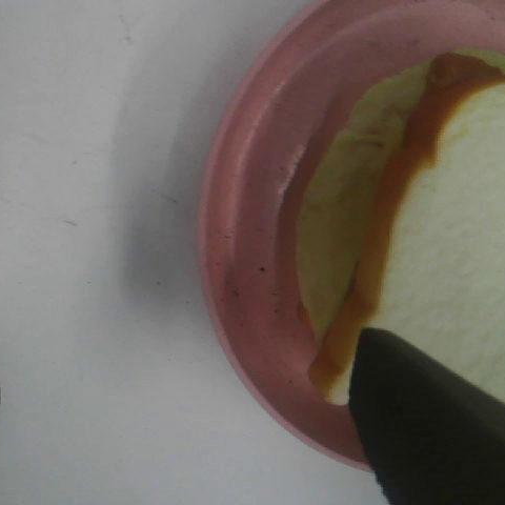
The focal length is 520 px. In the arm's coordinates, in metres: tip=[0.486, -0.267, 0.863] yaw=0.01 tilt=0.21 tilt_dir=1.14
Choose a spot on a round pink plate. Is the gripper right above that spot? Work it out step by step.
Round pink plate: at (244, 263)
Where the gripper would land: (147, 258)
Gap right in the picture: about 0.043 m
Gap up in the picture: about -0.002 m
Picture right, in the arm's axes = (cos(yaw), sin(yaw)) = (cos(0.01), sin(0.01)) = (1.000, 0.010)
Picture up, in the arm's axes = (-sin(yaw), cos(yaw)) = (-0.010, 1.000)
Move = gap right * picture right + gap up * picture up = 0.043 * (1.000, 0.010) + (-0.002) * (-0.010, 1.000) = (0.043, -0.002) m
New position = tip + move = (0.486, -0.267) + (0.043, -0.002) = (0.529, -0.269) m
Length of the move = sqrt(0.043^2 + (-0.002)^2) = 0.043 m
Lined up (within 0.02 m)? 0.043 >= 0.02, so no
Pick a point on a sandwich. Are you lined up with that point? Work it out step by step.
Sandwich: at (455, 200)
Where the gripper would land: (147, 258)
Gap right in the picture: about 0.106 m
Gap up in the picture: about 0.031 m
Picture right, in the arm's axes = (cos(yaw), sin(yaw)) = (cos(0.01), sin(0.01)) = (1.000, 0.010)
Picture up, in the arm's axes = (-sin(yaw), cos(yaw)) = (-0.010, 1.000)
Move = gap right * picture right + gap up * picture up = 0.106 * (1.000, 0.010) + 0.031 * (-0.010, 1.000) = (0.106, 0.032) m
New position = tip + move = (0.486, -0.267) + (0.106, 0.032) = (0.592, -0.235) m
Length of the move = sqrt(0.106^2 + 0.032^2) = 0.111 m
Lined up (within 0.02 m)? 0.111 >= 0.02, so no
